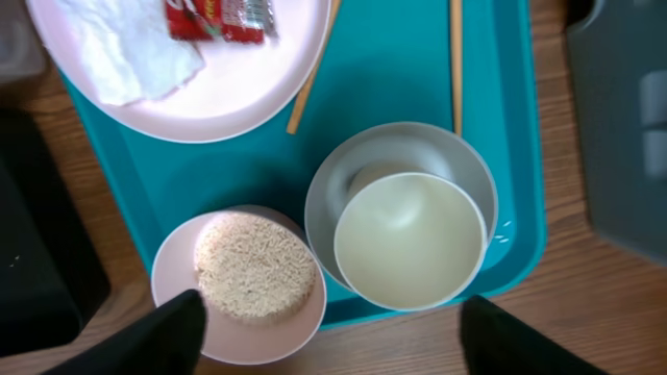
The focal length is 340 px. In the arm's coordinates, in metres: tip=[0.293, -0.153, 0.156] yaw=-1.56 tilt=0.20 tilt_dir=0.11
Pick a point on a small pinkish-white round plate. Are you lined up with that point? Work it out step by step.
Small pinkish-white round plate: at (248, 81)
Where the gripper would land: (337, 191)
Gap right in the picture ≈ -0.062 m
Gap up in the picture ≈ 0.068 m
Picture right, in the arm's axes = (cos(yaw), sin(yaw)) = (cos(-1.56), sin(-1.56)) = (0.011, -1.000)
Picture up, in the arm's axes = (-sin(yaw), cos(yaw)) = (1.000, 0.011)
Move = gap right * picture right + gap up * picture up = -0.062 * (0.011, -1.000) + 0.068 * (1.000, 0.011) = (0.067, 0.063) m
New position = tip + move = (0.293, -0.153) + (0.067, 0.063) = (0.360, -0.090) m
Distance to move = sqrt(0.067^2 + 0.063^2) = 0.092 m
Lined up (within 0.02 m)? 0.092 >= 0.02, so no
